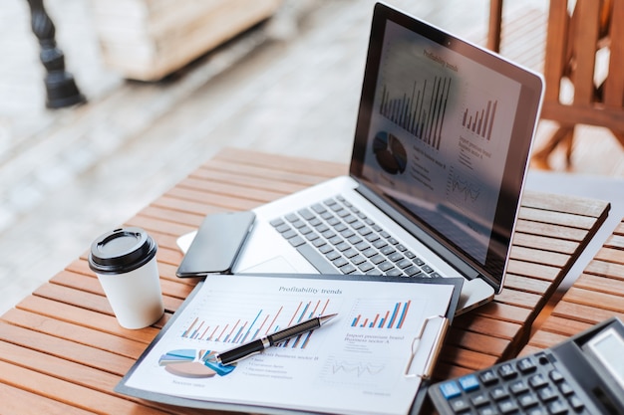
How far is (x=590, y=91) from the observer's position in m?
1.66

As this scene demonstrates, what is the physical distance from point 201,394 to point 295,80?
2.38m

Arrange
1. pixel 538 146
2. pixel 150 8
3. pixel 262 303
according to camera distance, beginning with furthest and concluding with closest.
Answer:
pixel 150 8 → pixel 538 146 → pixel 262 303

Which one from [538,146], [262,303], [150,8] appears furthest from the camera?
[150,8]

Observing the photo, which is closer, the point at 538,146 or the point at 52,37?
the point at 538,146

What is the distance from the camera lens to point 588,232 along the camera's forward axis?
37.1 inches

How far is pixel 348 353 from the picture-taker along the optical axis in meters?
0.74

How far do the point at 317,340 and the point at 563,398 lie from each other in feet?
0.86

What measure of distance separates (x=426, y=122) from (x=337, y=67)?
87.8 inches

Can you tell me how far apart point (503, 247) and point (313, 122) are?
74.9 inches

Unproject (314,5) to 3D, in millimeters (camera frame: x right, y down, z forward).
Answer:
(14, -1116, 3785)

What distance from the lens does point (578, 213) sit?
0.98 metres

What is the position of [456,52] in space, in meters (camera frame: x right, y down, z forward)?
(0.17, -0.19, 0.82)

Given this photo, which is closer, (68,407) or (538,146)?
(68,407)

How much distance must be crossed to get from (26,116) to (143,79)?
0.50m

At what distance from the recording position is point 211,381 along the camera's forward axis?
0.73 meters

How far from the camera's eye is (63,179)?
239 cm

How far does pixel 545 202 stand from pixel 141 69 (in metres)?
2.23

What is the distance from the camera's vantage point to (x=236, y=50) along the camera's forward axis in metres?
3.28

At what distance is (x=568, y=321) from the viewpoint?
2.56 ft

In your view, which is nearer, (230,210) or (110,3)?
(230,210)

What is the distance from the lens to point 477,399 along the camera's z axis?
2.16 feet

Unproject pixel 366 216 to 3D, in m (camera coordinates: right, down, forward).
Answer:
(0.08, 0.01, 0.98)
